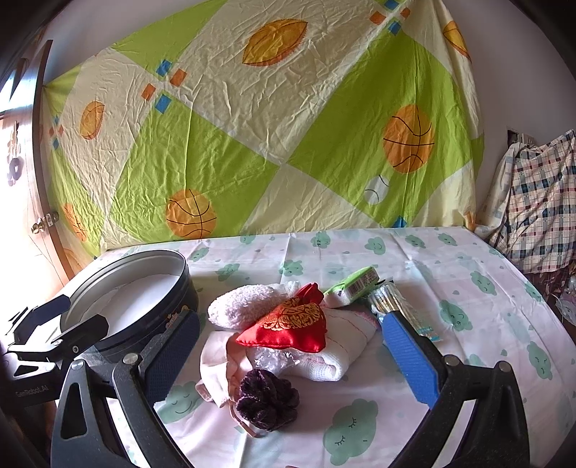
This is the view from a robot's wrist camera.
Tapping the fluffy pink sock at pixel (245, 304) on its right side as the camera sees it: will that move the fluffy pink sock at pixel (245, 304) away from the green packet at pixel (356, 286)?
yes
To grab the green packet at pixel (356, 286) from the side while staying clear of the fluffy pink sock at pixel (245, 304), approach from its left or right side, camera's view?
right
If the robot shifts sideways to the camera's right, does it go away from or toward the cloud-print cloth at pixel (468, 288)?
toward
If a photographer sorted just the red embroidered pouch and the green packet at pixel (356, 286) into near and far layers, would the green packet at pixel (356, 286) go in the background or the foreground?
the background
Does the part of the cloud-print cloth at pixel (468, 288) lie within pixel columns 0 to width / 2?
no
